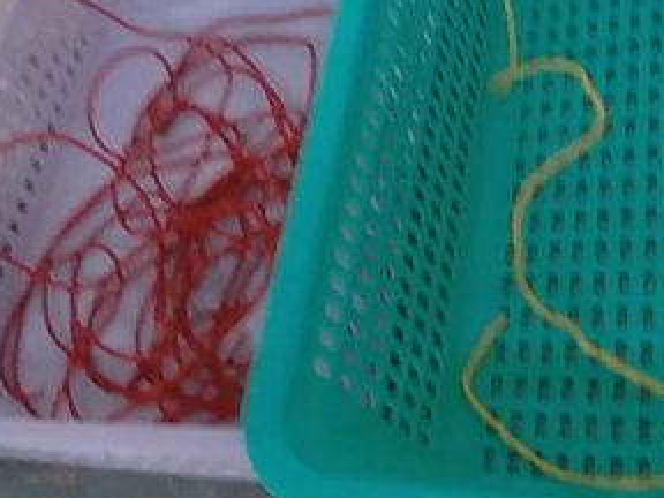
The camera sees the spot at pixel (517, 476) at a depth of 35.0 cm.
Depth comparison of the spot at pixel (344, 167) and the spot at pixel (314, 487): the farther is the spot at pixel (344, 167).
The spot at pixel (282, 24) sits 53.3 cm from the camera.
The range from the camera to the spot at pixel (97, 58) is 57.6 cm.
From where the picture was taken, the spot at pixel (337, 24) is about 36.4 cm away.
